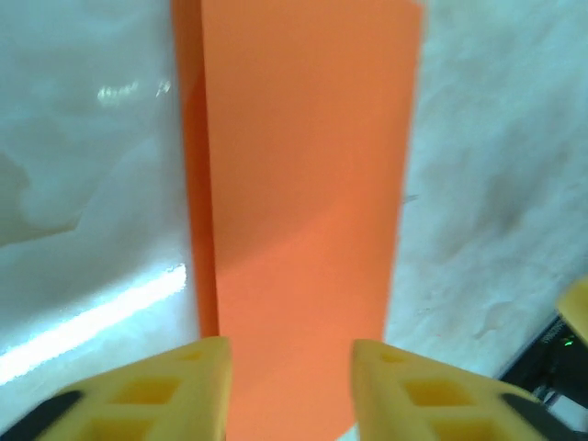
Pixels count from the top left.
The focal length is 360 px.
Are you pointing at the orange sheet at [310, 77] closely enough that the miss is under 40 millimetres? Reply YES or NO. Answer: NO.
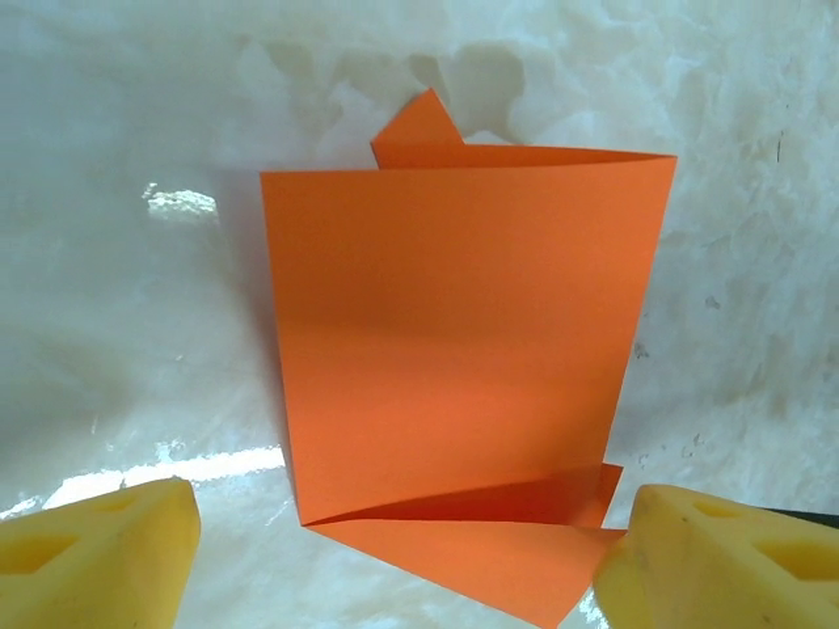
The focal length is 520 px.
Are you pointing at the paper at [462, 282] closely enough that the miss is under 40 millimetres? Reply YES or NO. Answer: YES.
